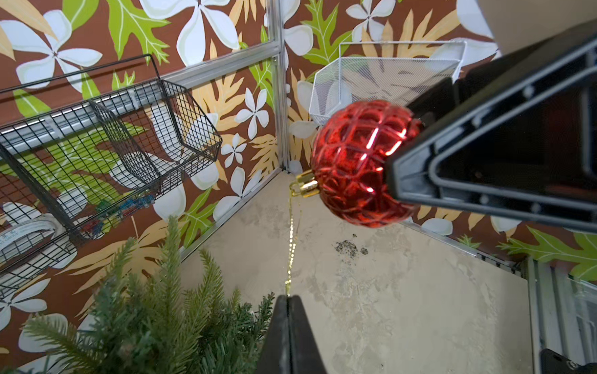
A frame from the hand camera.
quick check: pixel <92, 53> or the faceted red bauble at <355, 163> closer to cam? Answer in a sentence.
Between pixel <92, 53> and the faceted red bauble at <355, 163>, the lens is nearest to the faceted red bauble at <355, 163>.
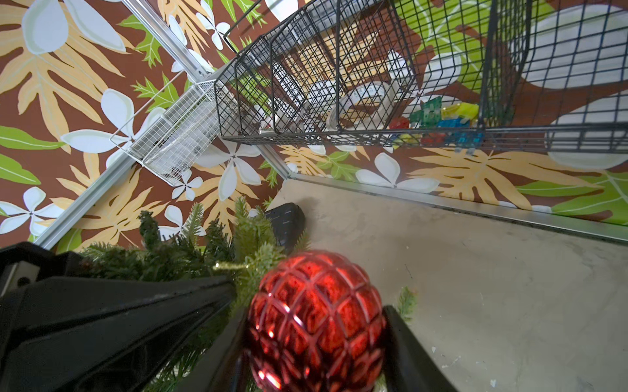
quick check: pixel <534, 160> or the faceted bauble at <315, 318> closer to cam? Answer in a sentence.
Between pixel <534, 160> and the faceted bauble at <315, 318>, the lens is nearest to the faceted bauble at <315, 318>.
